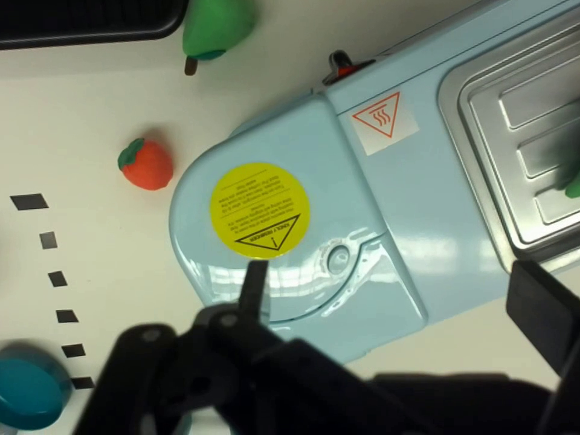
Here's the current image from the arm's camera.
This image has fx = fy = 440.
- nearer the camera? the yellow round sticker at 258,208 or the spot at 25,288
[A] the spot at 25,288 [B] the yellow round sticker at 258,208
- [B]
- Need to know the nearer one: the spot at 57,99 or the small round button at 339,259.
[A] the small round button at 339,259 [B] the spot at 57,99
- [A]
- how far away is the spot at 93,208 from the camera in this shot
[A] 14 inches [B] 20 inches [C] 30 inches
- [B]
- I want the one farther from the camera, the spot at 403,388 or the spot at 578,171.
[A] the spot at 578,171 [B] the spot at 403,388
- [A]
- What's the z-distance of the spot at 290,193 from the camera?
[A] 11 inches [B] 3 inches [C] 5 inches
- [A]
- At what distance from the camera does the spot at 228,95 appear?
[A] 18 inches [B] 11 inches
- [A]
